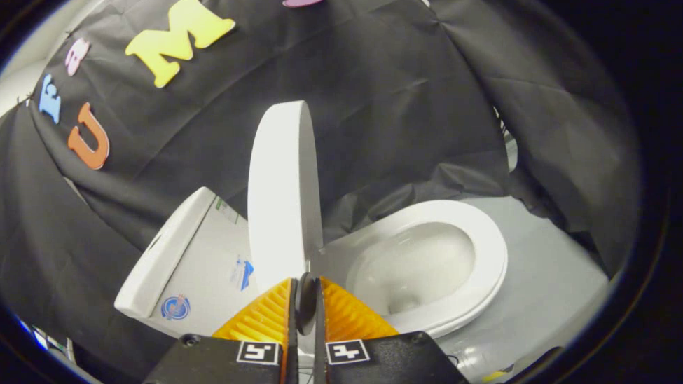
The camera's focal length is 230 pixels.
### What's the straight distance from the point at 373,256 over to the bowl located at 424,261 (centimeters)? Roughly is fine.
12 cm

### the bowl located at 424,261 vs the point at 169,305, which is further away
the bowl located at 424,261

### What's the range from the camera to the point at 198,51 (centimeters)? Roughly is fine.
54 cm

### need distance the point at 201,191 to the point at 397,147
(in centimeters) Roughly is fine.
84 cm

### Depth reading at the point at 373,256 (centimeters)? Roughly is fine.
49 cm

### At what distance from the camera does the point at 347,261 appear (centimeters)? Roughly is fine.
48 cm

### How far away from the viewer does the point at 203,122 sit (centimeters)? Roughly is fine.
72 cm

